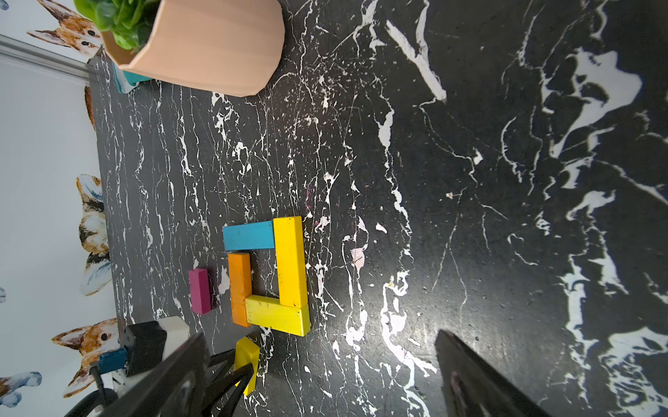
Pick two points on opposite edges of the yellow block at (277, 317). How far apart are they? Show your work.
Actual size ≈ 3.2 cm
Endpoints: (275, 329), (280, 302)
Apparent size = √((280 − 275)² + (329 − 302)²) = 27 px
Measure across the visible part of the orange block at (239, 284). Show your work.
Actual size ≈ 8.9 cm
Endpoints: (238, 252), (242, 325)
Apparent size = √((242 − 238)² + (325 − 252)²) = 73 px
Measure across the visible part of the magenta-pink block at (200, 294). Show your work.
Actual size ≈ 6.5 cm
Endpoints: (198, 268), (202, 314)
Apparent size = √((202 − 198)² + (314 − 268)²) = 46 px
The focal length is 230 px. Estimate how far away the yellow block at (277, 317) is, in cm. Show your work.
Distance from the camera = focal length × actual size ÷ apparent size = 230 × 3.2 ÷ 27 = 27.3 cm
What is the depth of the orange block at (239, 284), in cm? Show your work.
Distance from the camera = focal length × actual size ÷ apparent size = 230 × 8.9 ÷ 73 = 28.0 cm
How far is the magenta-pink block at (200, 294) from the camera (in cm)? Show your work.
Distance from the camera = focal length × actual size ÷ apparent size = 230 × 6.5 ÷ 46 = 32.5 cm
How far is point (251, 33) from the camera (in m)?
0.208
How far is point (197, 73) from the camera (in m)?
0.204
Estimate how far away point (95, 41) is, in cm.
55.9
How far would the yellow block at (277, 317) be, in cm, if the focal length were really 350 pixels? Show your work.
Distance from the camera = focal length × actual size ÷ apparent size = 350 × 3.2 ÷ 27 = 41.5 cm
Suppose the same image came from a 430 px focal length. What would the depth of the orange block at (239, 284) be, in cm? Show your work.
Distance from the camera = focal length × actual size ÷ apparent size = 430 × 8.9 ÷ 73 = 52.4 cm
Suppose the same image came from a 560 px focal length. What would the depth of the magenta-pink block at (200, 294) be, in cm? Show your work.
Distance from the camera = focal length × actual size ÷ apparent size = 560 × 6.5 ÷ 46 = 79.1 cm
